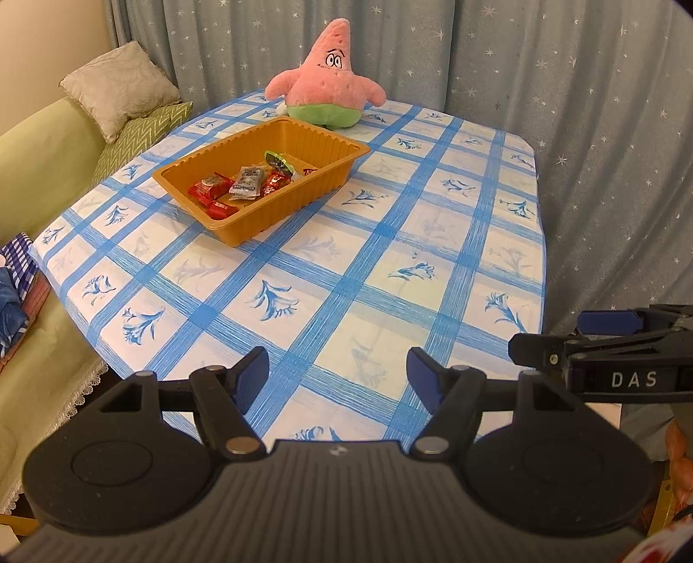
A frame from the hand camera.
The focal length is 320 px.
Which one is more in the foreground, the orange plastic tray located at <333, 173> or the spot at <459, 403>?
=> the spot at <459, 403>
The pink starfish plush toy located at <329, 78> and the blue checked cloth located at <390, 260>: distance? A rough figure will do.
=> 40 centimetres
Give me the depth of the blue checked cloth located at <390, 260>. A rough figure will do.
=> 39 centimetres
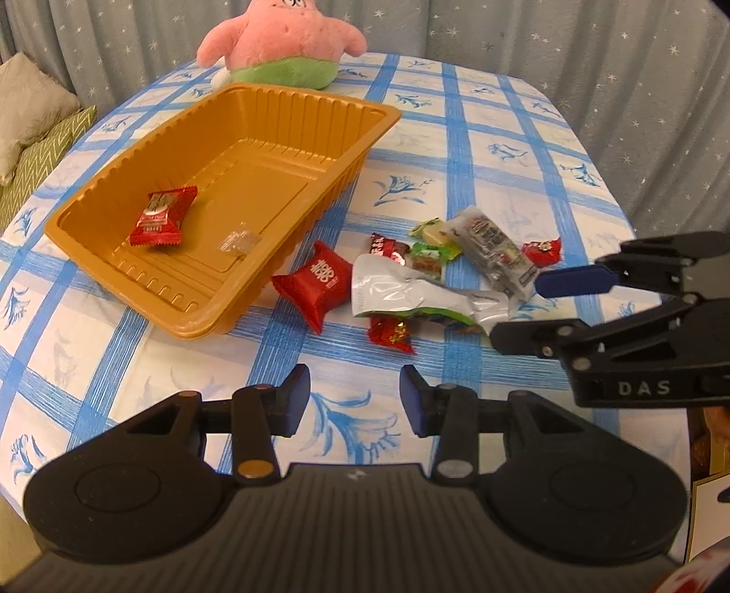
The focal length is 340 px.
Which one is more in the foreground, the tray located at <292, 98> or the red candy located at <162, 218>?
=> the red candy
The tray located at <292, 98> and the spot at <471, 153>: distance? A rough figure will do.
=> 21 centimetres
Give me the depth of the spot at <182, 294>. A rough figure will do.
=> 23 centimetres
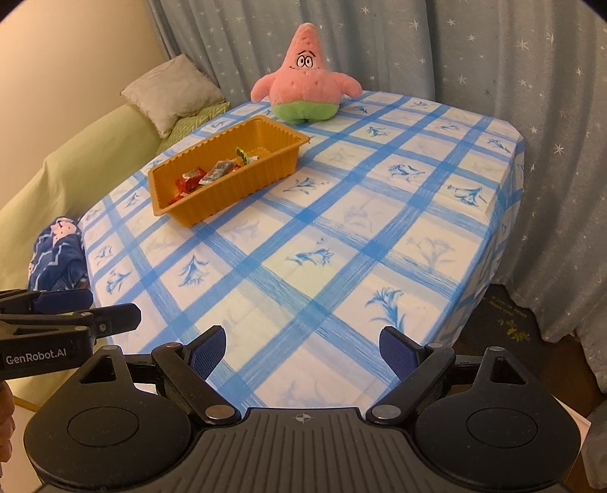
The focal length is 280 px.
Which one is more in the foreground, the pink star-shaped plush toy located at <305, 83> or the blue-and-white checked cloth located at <341, 235>?
=> the blue-and-white checked cloth
The orange plastic tray located at <272, 131> and the pink star-shaped plush toy located at <305, 83>: distance? A rough figure will do.
=> 14 centimetres
Give me the depth of the spot at <275, 430>. A rough figure will do.
=> 5 centimetres
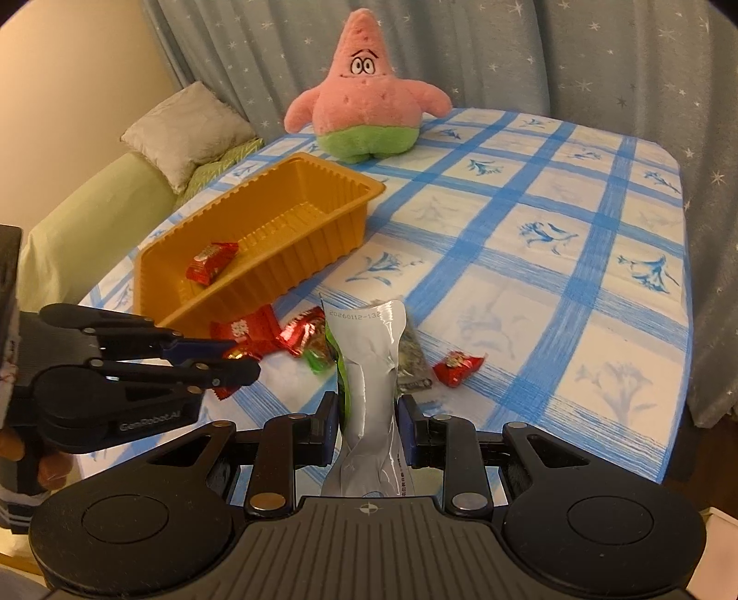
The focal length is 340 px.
Which one is more in the foreground, the spot at <309, 241> or the silver pouch located at <369, 383>?
=> the silver pouch located at <369, 383>
The silver pouch located at <369, 383> and the spot at <536, 155>: distance? A rough figure will do.
=> 45 centimetres
Give me the depth of the spot at <569, 348>. A rough figure will do.
=> 22 centimetres
